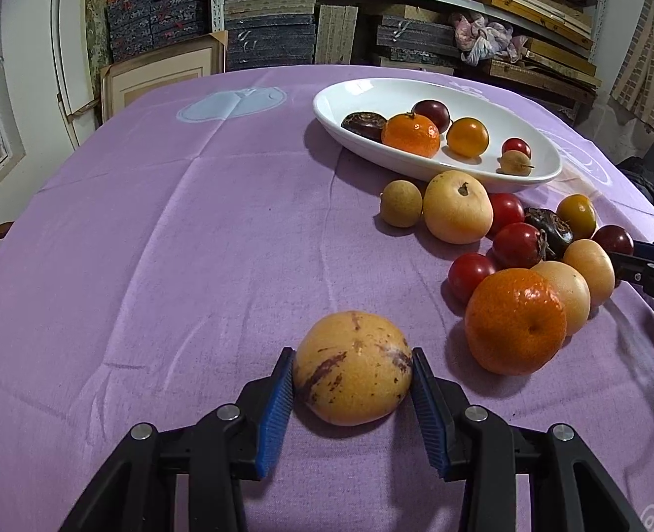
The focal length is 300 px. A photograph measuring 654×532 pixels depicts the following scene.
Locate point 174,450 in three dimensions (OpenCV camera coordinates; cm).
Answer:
(-4.3, 4.9, 6.3)

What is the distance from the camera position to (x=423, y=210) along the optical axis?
0.569 ft

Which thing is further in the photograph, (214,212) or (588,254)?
(214,212)

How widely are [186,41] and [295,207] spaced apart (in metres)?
1.312

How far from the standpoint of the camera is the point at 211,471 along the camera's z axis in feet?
0.174

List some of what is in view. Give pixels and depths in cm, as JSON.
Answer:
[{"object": "purple printed cloth", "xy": [180, 239], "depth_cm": 18.3}, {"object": "large mandarin", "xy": [515, 320], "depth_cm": 10.4}]

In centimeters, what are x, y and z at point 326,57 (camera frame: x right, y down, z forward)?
(-2.2, -93.4, 112.6)

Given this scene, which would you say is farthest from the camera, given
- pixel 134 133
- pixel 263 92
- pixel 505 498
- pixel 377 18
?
pixel 377 18

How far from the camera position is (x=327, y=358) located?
3.76 inches

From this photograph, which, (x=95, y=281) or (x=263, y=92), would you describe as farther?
(x=263, y=92)

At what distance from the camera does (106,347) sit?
12.9cm

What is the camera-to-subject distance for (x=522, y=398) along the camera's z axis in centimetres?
11.2

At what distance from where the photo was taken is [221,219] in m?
0.195

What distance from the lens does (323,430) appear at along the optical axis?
0.356 feet

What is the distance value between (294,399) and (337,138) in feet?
0.633

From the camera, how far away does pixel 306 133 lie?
0.288 metres

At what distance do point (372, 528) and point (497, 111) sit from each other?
424 millimetres

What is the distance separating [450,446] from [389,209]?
139 mm
